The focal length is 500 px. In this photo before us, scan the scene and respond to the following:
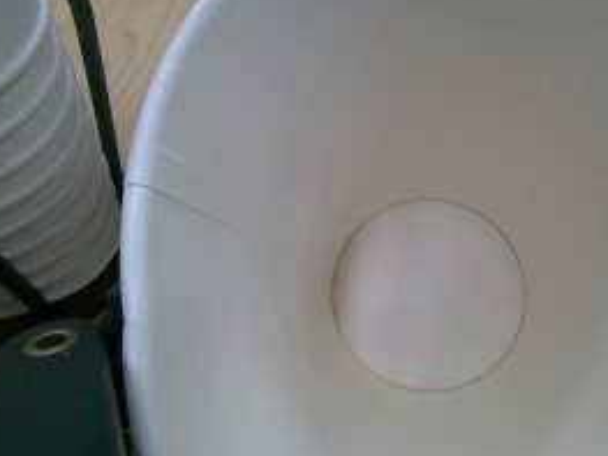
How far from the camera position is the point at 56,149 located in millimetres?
182

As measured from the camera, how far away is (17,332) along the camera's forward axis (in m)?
0.23

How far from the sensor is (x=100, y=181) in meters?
0.22

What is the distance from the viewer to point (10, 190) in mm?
174

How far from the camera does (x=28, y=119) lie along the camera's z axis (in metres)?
0.16

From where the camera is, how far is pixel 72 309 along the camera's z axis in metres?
0.23

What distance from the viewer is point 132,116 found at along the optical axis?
308 mm

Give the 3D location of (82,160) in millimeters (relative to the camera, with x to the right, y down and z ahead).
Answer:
(-81, -25, 199)

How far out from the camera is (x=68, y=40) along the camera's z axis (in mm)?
332

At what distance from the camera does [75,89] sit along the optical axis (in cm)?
18.9
